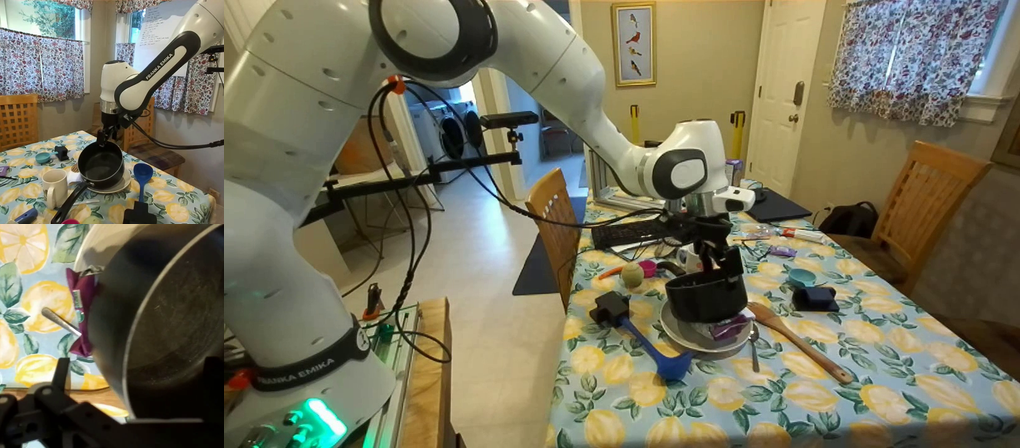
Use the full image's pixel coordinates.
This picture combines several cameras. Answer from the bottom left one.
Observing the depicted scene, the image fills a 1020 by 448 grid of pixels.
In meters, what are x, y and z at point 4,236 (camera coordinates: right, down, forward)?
(-0.125, -0.116, 0.280)

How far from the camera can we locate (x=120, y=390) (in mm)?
167

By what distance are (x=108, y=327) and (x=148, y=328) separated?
0.102m

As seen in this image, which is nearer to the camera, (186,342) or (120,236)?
(120,236)

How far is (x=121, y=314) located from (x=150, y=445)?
9.4 cm

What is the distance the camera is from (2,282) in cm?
30.4

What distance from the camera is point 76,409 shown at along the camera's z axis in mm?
93

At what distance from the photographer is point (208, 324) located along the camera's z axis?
28.8 cm

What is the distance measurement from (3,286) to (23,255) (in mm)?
51

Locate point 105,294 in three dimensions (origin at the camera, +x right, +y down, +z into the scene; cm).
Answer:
(-0.5, -3.1, 18.2)

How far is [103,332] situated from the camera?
0.178 m

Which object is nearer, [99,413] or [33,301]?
[99,413]

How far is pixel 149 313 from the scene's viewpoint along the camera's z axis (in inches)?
10.08

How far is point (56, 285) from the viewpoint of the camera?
0.301m

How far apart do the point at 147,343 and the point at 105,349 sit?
0.106 metres

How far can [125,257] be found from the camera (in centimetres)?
17.8

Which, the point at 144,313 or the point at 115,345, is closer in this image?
the point at 115,345
